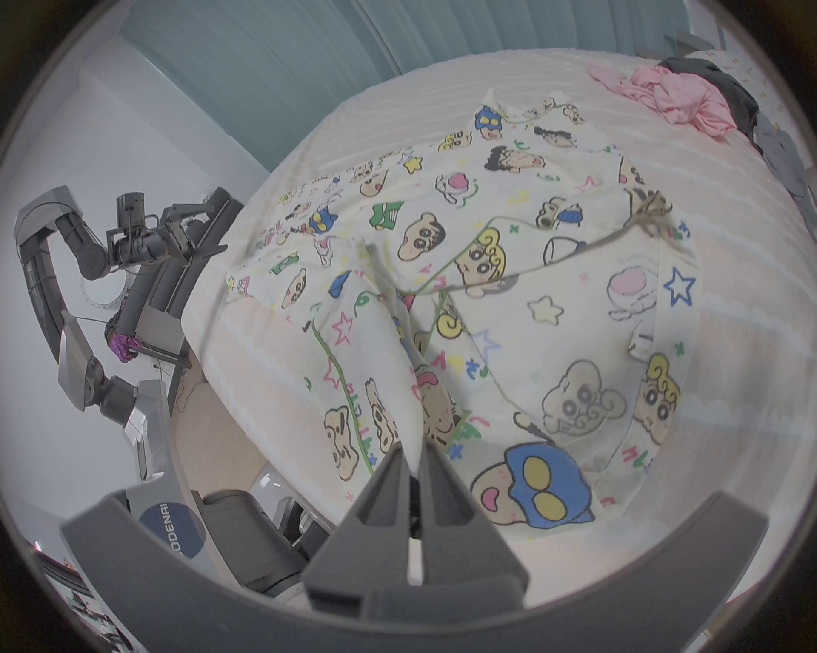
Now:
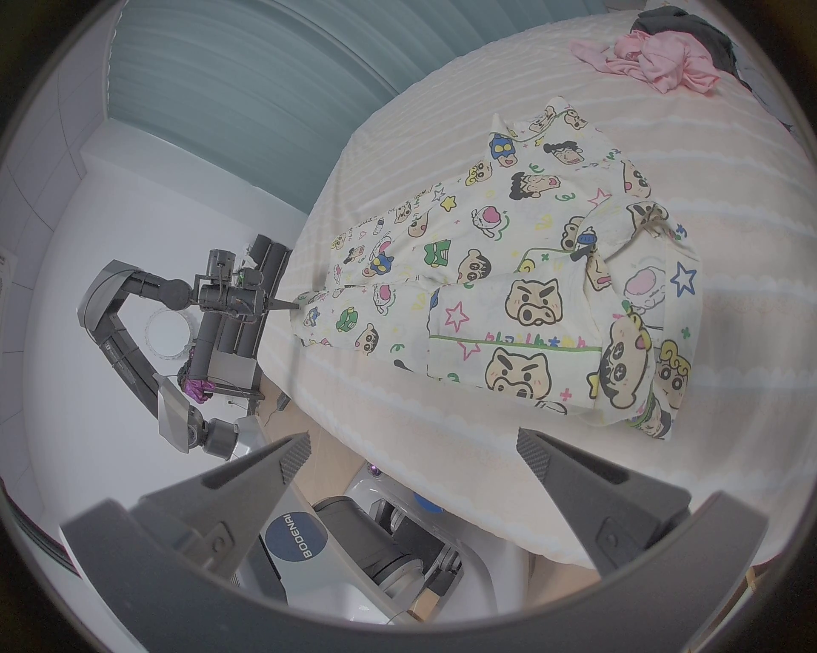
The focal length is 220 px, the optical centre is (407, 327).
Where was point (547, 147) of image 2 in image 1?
[537, 130]
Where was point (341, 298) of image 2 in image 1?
[271, 257]
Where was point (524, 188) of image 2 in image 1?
[503, 162]
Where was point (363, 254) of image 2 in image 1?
[307, 211]
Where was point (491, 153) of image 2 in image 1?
[475, 123]
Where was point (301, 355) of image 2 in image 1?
[217, 318]
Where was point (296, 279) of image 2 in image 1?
[237, 234]
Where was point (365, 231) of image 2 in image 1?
[317, 188]
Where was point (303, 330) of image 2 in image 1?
[225, 290]
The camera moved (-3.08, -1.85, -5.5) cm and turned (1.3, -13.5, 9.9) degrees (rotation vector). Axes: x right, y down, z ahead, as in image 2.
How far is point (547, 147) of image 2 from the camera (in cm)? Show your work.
In image 1: (537, 130)
Lens distortion: too large to triangulate
Depth by eye ≈ 20.0 cm
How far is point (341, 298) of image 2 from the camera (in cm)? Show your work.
In image 1: (271, 257)
Lens distortion: too large to triangulate
Depth by eye ≈ 37.9 cm
